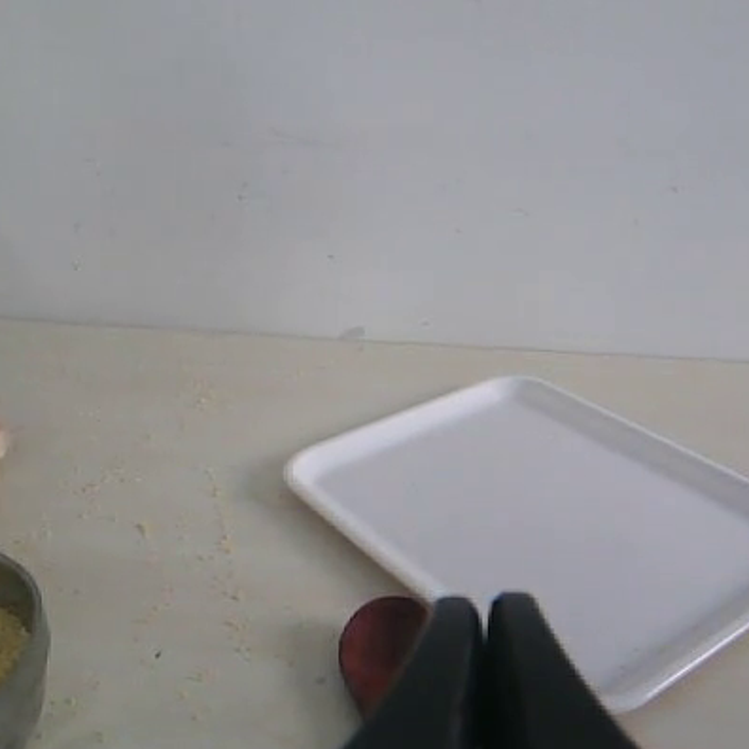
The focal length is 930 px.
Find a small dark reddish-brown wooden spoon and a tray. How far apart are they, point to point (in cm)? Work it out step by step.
Small dark reddish-brown wooden spoon: at (383, 632), depth ≈ 39.3 cm
Tray: at (504, 485), depth ≈ 52.9 cm
Difference across the image ≈ 7.4 cm
Depth difference = 52.9 - 39.3 = 13.6 cm
Distance = √(difference across the image² + depth difference²) = √(7.4² + 13.6²) = 15.5 cm
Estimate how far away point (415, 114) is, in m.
0.626
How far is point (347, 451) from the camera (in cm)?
55.7
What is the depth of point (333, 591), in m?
0.451
